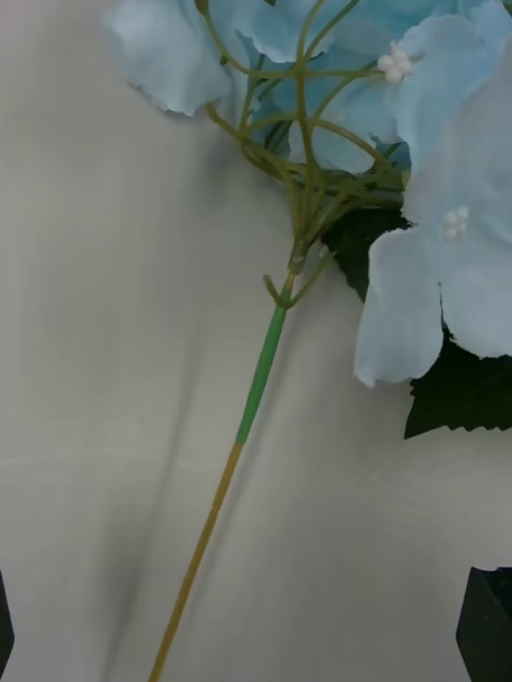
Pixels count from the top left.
What's the camera depth reading for the stalk at pixel (221, 498) (centimeters)? Roughly is fine. Say it as you would aloud. eighteen centimetres
Find the real distance, not the image one, between point (504, 378) and the stalk at pixel (221, 498). I need it in centimeters. Roughly is fine. Say it as you would aloud. eleven centimetres
Quick one: depth of point (29, 49) (centimeters)? Roughly is fine. Say it as you would aloud. seventeen centimetres
Depth of point (28, 18) from the viewer (centimeters)? Roughly is fine. Say it as you would aloud. seventeen centimetres
